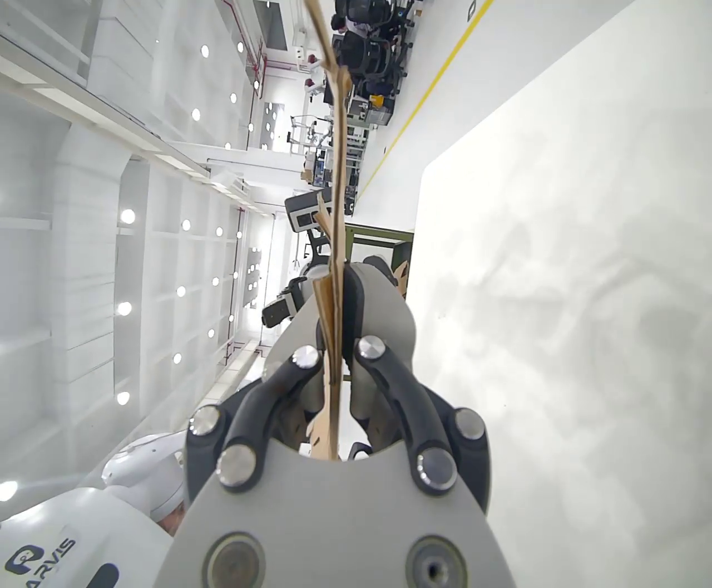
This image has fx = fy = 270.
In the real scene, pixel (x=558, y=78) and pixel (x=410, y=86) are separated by 11 feet, point to point.
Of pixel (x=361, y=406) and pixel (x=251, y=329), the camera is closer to pixel (x=361, y=406).
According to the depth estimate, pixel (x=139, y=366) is 15 feet from the camera.
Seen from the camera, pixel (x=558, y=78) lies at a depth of 1 foot.
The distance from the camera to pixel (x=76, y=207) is 11 feet.
